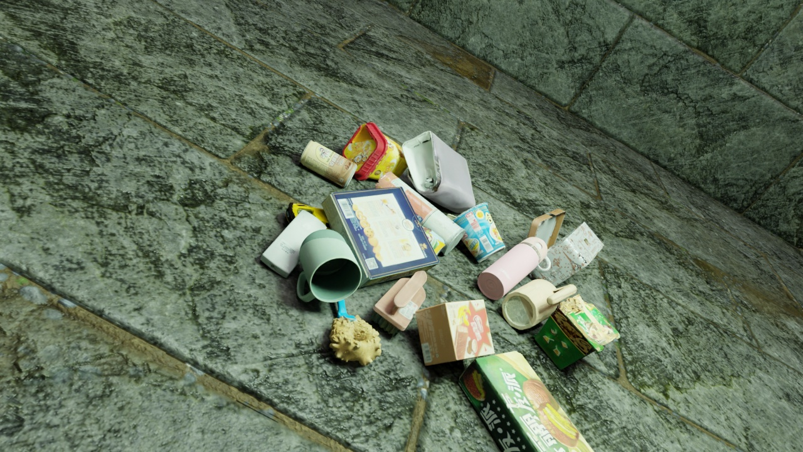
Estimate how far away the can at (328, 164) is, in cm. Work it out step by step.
Edges: (303, 150), (352, 177)
Physical span across the view ≈ 12.2 cm
Span in the image = sqrt((352 - 303)^2 + (177 - 150)^2) = 56 px
Focal length ≈ 580 px
Depth = focal length * physical span / span in the image = 580 * 12.2 / 56 = 126.4 cm
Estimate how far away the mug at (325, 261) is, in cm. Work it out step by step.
Edges: (329, 229), (329, 302)
Physical span across the view ≈ 11.8 cm
Span in the image = 302 - 229 = 73 px
Depth = focal length * physical span / span in the image = 580 * 11.8 / 73 = 93.8 cm
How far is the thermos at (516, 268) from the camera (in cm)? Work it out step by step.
Edges: (481, 292), (545, 241)
Physical span across the view ≈ 17.6 cm
Span in the image = sqrt((545 - 481)^2 + (292 - 241)^2) = 82 px
Depth = focal length * physical span / span in the image = 580 * 17.6 / 82 = 124.5 cm
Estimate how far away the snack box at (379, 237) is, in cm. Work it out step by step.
Edges: (358, 190), (400, 278)
Physical span across the view ≈ 18.4 cm
Span in the image = sqrt((400 - 358)^2 + (278 - 190)^2) = 98 px
Depth = focal length * physical span / span in the image = 580 * 18.4 / 98 = 108.9 cm
